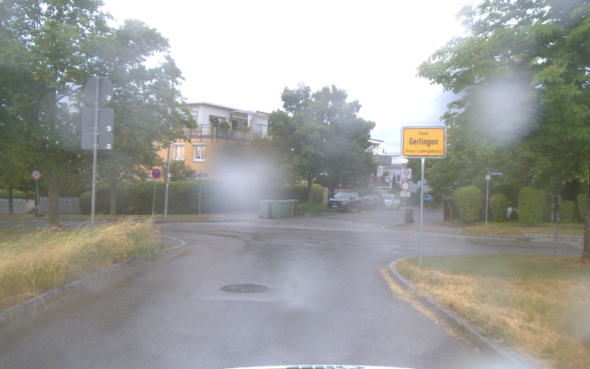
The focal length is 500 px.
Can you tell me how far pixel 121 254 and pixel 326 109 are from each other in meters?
26.4

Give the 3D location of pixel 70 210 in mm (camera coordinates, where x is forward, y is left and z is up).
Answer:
(39467, 18256, -2165)

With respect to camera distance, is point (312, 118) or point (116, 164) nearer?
point (116, 164)

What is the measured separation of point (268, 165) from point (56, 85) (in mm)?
18864

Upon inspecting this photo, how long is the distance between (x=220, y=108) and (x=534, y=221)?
2794 cm

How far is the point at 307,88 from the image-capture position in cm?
3741

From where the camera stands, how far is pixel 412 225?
3080cm

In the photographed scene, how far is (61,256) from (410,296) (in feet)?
16.6

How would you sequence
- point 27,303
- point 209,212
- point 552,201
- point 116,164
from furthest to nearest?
point 209,212 > point 552,201 > point 116,164 > point 27,303

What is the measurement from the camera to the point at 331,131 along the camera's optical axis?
33948 mm

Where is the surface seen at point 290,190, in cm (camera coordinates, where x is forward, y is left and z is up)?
(3894, 70, -69)

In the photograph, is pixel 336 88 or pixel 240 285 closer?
pixel 240 285

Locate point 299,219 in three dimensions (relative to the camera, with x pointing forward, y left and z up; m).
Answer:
(31.47, 0.04, -2.31)

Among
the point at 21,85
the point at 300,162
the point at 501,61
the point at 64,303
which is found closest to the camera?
the point at 64,303

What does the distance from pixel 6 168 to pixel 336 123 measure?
19671 mm

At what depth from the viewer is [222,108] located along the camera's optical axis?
1760 inches

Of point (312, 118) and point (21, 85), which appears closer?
point (21, 85)

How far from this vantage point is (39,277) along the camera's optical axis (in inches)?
259

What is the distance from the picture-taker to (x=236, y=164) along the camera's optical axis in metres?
42.9

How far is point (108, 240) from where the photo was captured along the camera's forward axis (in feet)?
28.5

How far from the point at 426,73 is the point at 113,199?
23606 mm

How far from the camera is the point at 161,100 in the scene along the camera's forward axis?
18610mm

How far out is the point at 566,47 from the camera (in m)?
10.3
